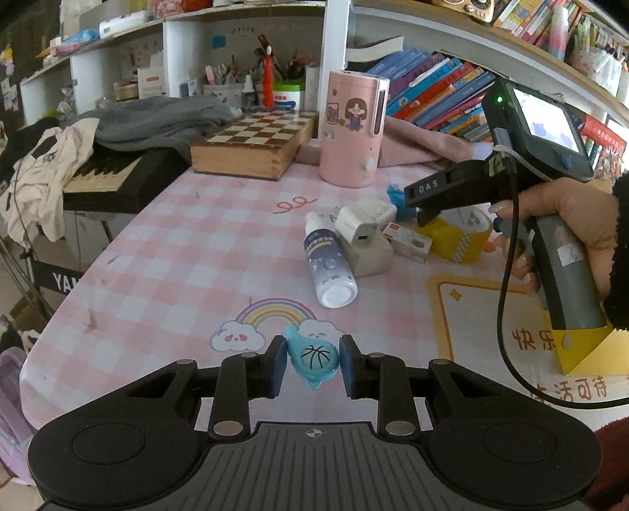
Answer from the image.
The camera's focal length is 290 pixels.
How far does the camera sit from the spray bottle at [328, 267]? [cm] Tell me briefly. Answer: 23.8 centimetres from the camera.
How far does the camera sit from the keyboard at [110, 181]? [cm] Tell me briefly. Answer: 37.8 centimetres from the camera.
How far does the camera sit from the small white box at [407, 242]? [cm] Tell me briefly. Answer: 29.8 centimetres from the camera.
